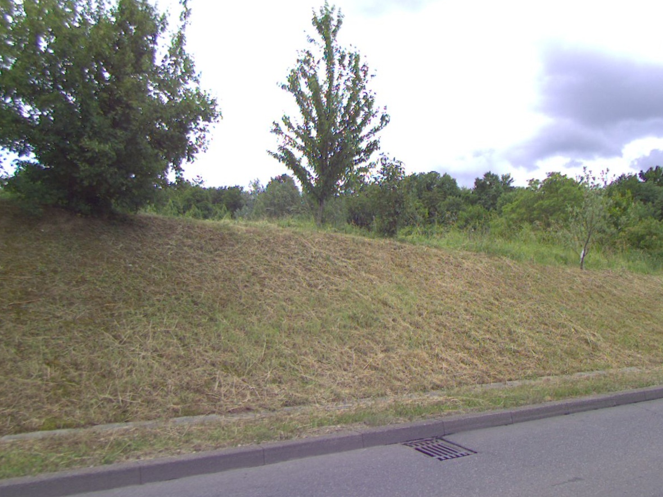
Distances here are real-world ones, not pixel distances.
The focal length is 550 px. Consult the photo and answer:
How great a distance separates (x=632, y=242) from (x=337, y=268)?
14.2 m

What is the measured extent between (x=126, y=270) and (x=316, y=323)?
9.15 ft

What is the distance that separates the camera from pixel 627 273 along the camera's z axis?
15918 mm

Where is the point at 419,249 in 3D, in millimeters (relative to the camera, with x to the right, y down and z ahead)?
(1879, 33, 11982)

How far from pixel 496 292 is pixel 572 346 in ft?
6.20

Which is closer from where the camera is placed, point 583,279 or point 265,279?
point 265,279

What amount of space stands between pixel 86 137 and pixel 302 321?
3.99 metres

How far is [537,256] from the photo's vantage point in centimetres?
1444

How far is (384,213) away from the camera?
1316 cm

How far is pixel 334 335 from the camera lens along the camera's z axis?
25.8 feet

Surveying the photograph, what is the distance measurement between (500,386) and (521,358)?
6.04ft

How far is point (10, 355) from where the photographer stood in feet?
18.6

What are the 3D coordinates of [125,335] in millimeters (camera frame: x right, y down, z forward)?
(-2478, 1006, 6505)

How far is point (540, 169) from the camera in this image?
67.3 meters

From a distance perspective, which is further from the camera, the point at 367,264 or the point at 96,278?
the point at 367,264

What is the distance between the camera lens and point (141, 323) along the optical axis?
6.81 m

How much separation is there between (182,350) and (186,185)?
4.16 metres

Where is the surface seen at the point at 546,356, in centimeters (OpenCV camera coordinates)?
(358, 174, 927)

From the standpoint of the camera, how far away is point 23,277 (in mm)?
6829

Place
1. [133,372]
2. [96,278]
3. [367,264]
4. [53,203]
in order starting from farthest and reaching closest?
[367,264], [53,203], [96,278], [133,372]

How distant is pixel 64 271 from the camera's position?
7186mm

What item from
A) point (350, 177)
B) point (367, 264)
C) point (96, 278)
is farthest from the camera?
point (350, 177)

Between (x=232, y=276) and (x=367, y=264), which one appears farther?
(x=367, y=264)
